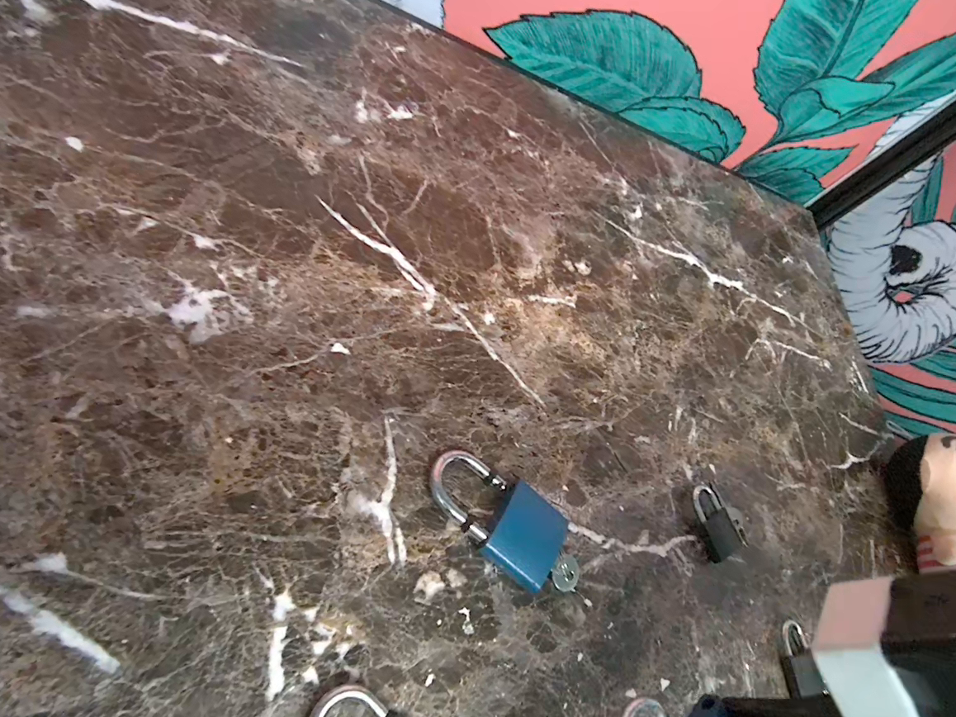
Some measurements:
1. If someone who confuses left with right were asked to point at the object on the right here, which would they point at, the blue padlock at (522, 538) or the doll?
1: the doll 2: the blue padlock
2
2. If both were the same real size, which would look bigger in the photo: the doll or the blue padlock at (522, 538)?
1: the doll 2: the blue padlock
2
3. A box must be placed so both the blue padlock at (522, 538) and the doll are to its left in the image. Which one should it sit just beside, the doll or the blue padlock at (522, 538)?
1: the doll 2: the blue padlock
1
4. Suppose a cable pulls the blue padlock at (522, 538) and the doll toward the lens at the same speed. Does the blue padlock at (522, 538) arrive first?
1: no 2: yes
2
